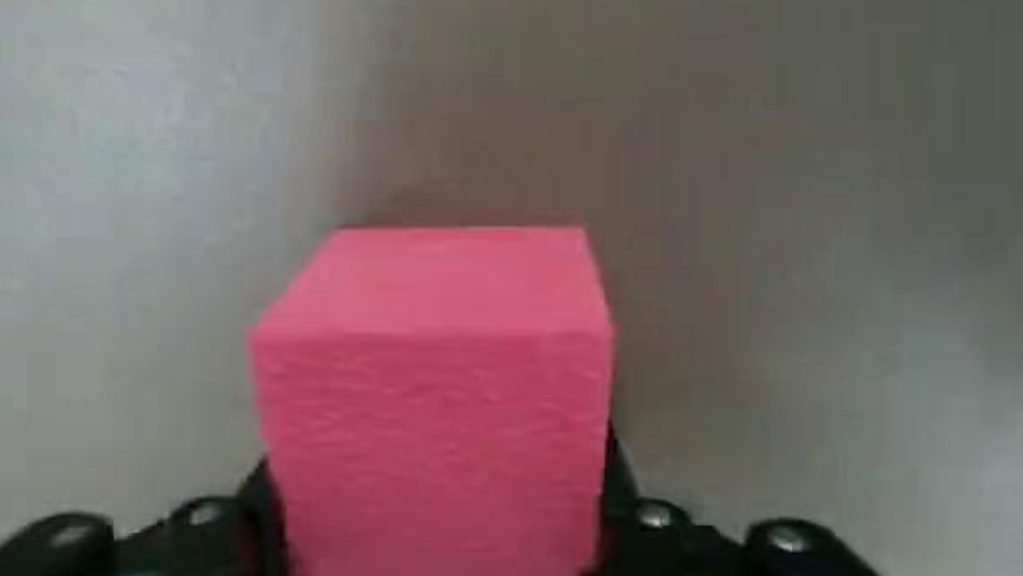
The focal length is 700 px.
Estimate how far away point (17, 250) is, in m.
0.170
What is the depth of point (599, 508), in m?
0.116
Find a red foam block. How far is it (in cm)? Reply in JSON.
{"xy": [435, 362], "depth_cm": 10.8}
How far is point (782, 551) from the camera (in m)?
0.097
